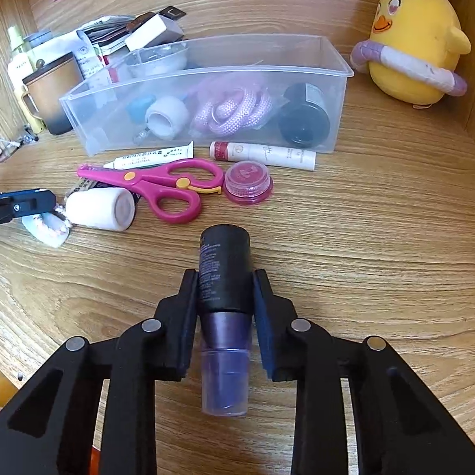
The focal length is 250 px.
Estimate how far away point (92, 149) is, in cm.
24.4
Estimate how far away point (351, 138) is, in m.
0.20
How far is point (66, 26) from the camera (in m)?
0.34
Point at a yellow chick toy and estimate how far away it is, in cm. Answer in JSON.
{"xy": [409, 62], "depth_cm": 16.4}
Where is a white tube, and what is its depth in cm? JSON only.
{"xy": [275, 156], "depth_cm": 17.9}
